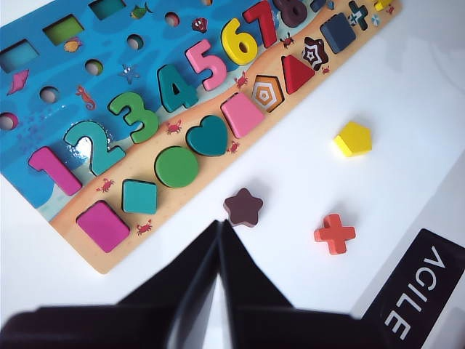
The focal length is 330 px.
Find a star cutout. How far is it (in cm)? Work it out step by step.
Position in the image: (243, 207)
Edges: (235, 195), (255, 224)
Size in the image = sqrt((255 - 235)^2 + (224 - 195)^2) = 35 px
True size ≈ 3.0 cm
Distance from the camera = focal length * true size / size in the image = 330 * 3.0 / 35 = 28.3 cm
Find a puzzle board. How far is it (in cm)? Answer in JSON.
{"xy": [112, 54], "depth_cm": 25.1}
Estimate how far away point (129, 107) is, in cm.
25.3
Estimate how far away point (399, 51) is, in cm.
38.9
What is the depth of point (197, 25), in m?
0.281
